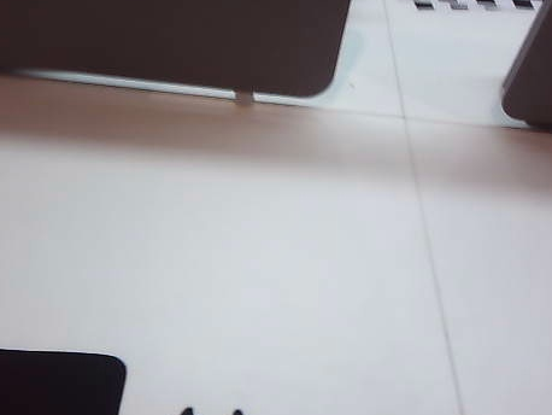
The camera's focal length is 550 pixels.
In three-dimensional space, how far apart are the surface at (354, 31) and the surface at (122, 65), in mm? 358
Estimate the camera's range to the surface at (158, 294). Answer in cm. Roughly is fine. 49
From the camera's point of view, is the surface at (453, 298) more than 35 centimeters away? yes
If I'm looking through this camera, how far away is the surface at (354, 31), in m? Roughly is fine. 0.81
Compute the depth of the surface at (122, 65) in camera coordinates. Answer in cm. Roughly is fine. 63
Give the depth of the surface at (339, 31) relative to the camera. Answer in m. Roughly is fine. 0.58
